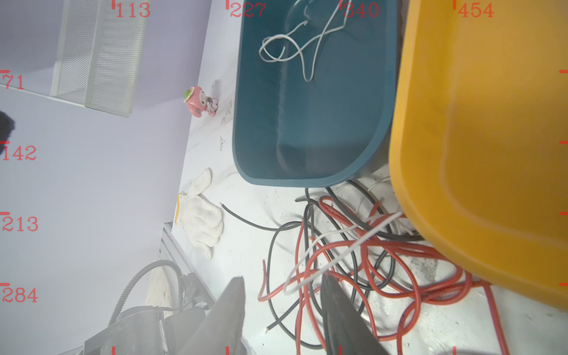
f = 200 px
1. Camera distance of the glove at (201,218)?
roughly 14.4 inches
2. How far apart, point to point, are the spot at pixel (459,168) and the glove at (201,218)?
roughly 14.2 inches
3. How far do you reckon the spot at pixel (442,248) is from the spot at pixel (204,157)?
roughly 16.1 inches
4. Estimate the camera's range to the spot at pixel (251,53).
roughly 9.4 inches
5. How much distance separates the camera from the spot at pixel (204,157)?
roughly 16.5 inches
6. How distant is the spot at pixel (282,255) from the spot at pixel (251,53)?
roughly 9.1 inches
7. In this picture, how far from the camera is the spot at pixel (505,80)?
roughly 4.9 inches
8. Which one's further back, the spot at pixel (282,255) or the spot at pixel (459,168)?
the spot at pixel (282,255)
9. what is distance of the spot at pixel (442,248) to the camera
roughly 3.5 inches
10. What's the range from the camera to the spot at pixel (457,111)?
roughly 5.4 inches
